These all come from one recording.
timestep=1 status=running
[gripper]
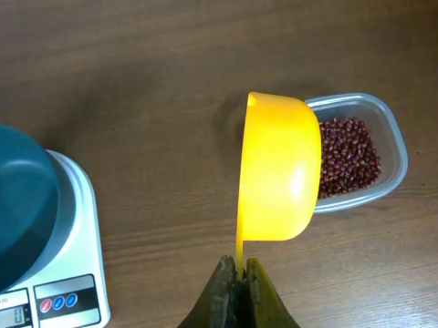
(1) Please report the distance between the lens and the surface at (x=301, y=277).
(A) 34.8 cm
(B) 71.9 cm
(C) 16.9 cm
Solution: A
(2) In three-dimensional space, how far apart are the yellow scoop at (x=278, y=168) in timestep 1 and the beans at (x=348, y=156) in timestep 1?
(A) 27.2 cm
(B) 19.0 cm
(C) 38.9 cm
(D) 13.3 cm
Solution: A
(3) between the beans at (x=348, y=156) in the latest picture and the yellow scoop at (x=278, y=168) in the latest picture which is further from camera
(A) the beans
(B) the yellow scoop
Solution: A
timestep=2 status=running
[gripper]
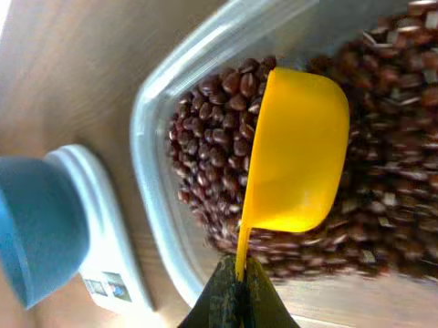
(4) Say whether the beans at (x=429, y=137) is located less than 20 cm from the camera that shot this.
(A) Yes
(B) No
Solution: A
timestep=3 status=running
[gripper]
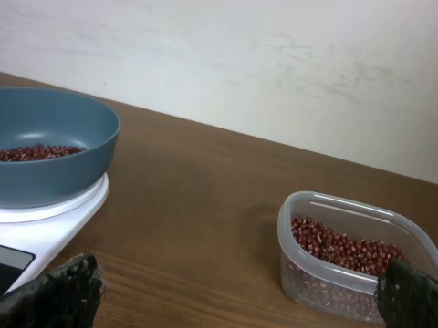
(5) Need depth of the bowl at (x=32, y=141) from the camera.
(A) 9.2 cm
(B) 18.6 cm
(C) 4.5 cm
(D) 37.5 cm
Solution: D
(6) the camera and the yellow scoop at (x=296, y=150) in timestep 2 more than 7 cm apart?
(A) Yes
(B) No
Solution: A
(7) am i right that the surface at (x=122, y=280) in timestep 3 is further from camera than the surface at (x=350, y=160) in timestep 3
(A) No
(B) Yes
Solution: A
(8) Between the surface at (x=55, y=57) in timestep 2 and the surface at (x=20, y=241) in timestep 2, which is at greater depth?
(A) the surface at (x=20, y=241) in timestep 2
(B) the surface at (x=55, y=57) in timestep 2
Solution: B
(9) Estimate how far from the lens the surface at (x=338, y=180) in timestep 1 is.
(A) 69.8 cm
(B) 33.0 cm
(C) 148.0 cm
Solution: B
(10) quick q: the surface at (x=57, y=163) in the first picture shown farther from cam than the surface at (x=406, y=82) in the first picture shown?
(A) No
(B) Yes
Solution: A
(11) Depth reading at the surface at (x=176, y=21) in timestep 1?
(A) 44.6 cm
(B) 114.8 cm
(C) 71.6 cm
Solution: A
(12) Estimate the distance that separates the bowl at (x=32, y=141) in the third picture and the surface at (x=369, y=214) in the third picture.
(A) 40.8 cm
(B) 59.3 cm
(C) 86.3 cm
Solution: A
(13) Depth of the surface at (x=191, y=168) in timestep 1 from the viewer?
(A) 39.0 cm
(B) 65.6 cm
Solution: A
